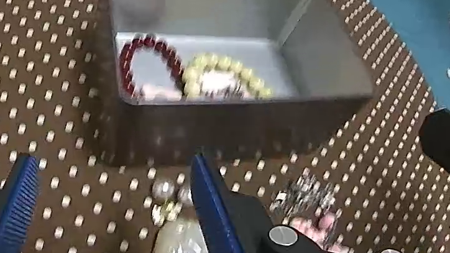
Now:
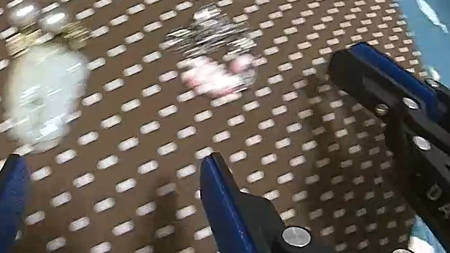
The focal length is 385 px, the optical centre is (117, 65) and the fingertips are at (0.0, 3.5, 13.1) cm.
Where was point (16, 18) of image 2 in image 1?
[156, 193]
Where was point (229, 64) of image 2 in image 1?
[318, 221]
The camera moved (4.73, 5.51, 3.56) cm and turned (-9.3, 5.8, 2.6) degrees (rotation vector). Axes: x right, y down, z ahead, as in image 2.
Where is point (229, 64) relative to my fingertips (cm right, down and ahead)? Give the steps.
Match in image 1: (318, 221)
Lens distortion: too large to triangulate
Estimated depth ~ 18.2 cm
Right of the camera ~ 5.5 cm
Down from the camera ~ 0.0 cm
Offset = (right, down, depth) - fingertips = (5.5, 0.0, 18.2) - (0.0, 3.5, 13.1) = (5.5, -3.5, 5.1) cm
Between the fingers? no
